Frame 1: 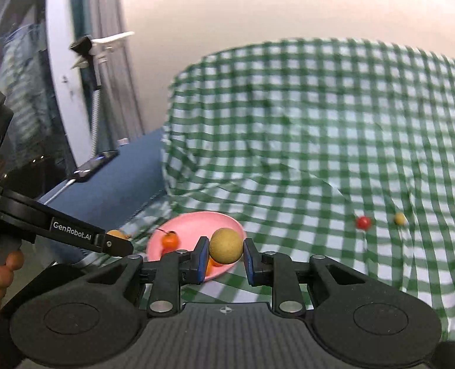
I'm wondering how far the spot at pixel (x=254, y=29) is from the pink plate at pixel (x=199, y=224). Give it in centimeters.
77.7
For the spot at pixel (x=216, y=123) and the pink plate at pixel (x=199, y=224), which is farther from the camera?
spot at pixel (x=216, y=123)
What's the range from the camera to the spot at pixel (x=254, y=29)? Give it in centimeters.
72.2
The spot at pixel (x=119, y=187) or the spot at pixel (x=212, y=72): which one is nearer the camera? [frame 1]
spot at pixel (x=119, y=187)
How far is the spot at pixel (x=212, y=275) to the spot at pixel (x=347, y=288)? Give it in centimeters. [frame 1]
30.9
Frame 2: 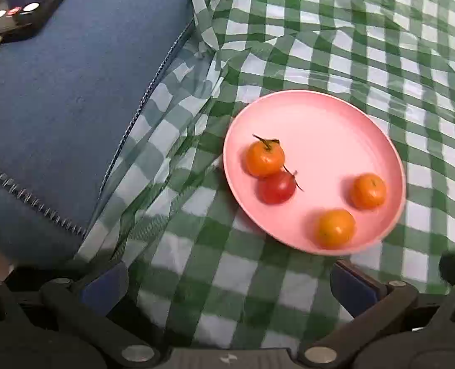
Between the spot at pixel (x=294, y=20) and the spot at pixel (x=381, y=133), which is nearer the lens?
spot at pixel (x=381, y=133)
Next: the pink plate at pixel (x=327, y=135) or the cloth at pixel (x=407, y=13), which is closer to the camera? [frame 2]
pink plate
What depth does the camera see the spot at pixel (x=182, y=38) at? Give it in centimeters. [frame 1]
85.9
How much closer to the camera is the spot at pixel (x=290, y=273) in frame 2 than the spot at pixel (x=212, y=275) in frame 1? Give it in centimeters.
6.9
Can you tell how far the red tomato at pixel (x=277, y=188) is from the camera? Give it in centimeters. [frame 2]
28.7
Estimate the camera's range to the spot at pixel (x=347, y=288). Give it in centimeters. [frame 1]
5.9
